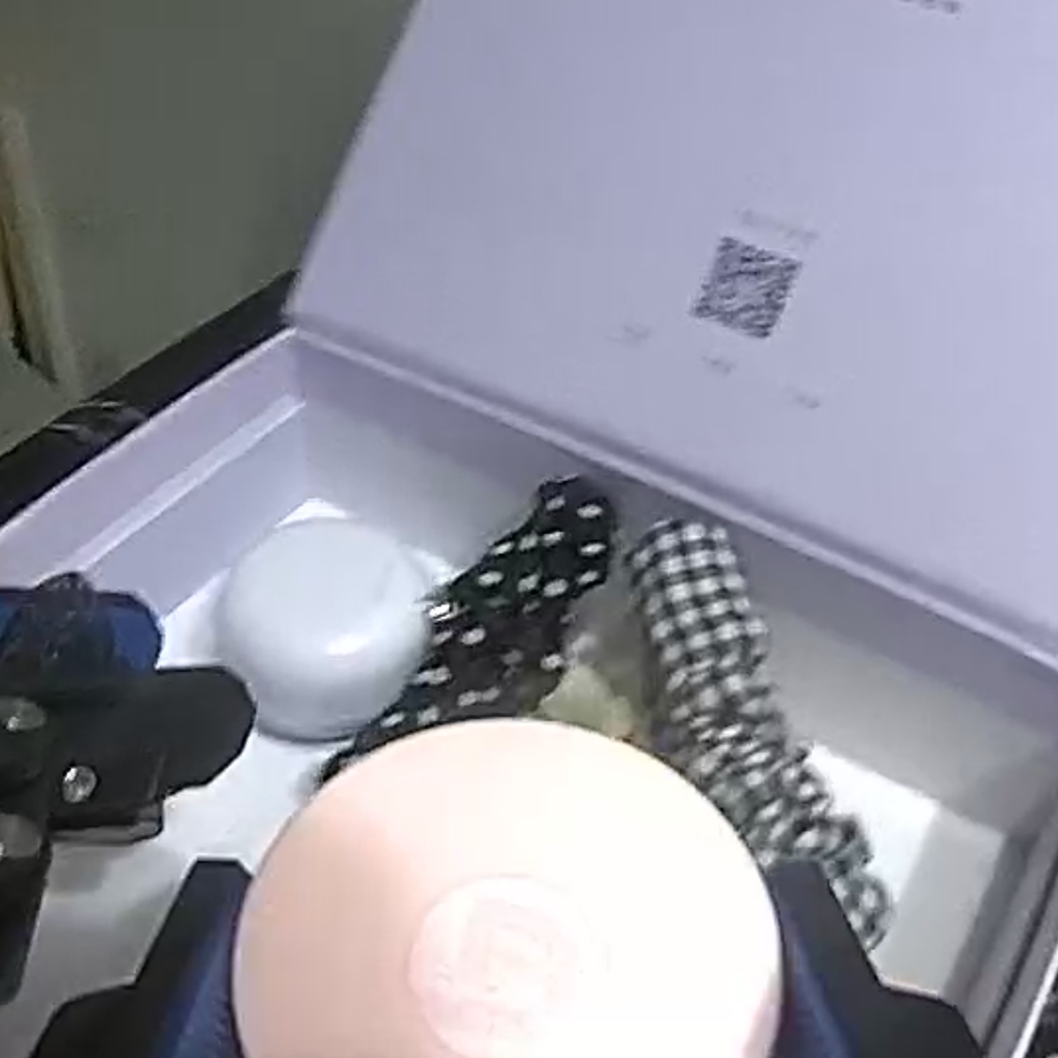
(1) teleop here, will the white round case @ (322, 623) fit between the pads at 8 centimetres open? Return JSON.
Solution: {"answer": true}
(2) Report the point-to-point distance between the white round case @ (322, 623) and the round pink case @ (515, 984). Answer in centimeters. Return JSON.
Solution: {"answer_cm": 16.4}
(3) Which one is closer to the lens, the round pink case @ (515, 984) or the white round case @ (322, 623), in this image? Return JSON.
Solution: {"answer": "round pink case"}
